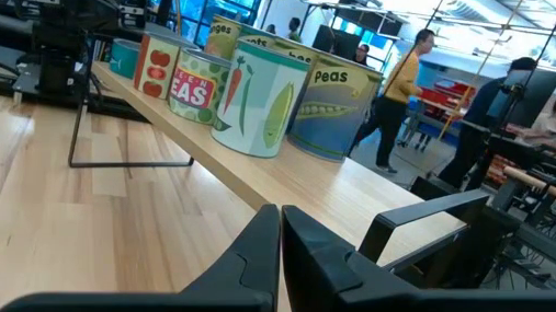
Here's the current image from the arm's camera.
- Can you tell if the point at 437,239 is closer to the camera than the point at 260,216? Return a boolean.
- False
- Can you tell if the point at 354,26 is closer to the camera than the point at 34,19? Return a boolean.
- False
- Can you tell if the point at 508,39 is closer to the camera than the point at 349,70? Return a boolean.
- False
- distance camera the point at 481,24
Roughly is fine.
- 418 cm.
